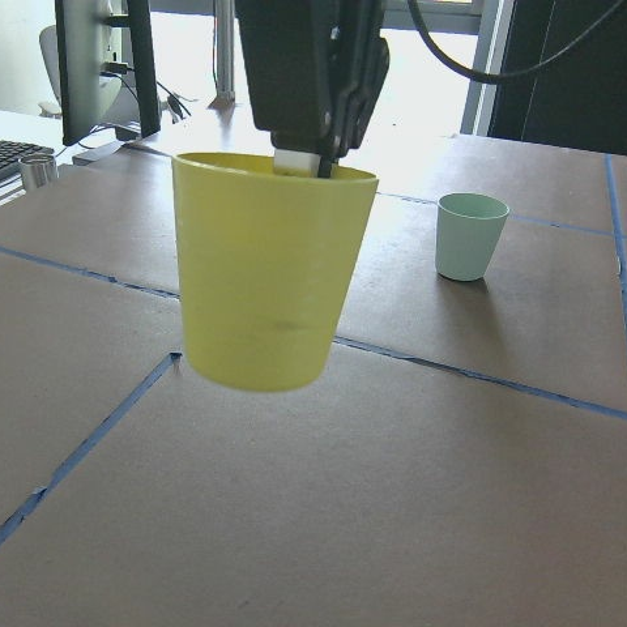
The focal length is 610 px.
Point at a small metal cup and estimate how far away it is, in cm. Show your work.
Position in the image: (39, 170)
Opposite edges: (22, 174), (56, 167)
Size in the image = sqrt((56 - 22)^2 + (174 - 167)^2) = 35 px
True size ≈ 5.3 cm
Depth = focal length * true size / size in the image = 610 * 5.3 / 35 = 92.4 cm
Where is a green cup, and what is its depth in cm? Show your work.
Position in the image: (472, 218)
Opposite edges: (469, 279), (474, 193)
Size in the image = sqrt((474 - 469)^2 + (279 - 193)^2) = 86 px
True size ≈ 9.9 cm
Depth = focal length * true size / size in the image = 610 * 9.9 / 86 = 70.2 cm
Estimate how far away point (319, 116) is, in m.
0.276
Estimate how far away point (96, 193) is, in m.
0.900
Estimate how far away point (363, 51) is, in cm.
27.9
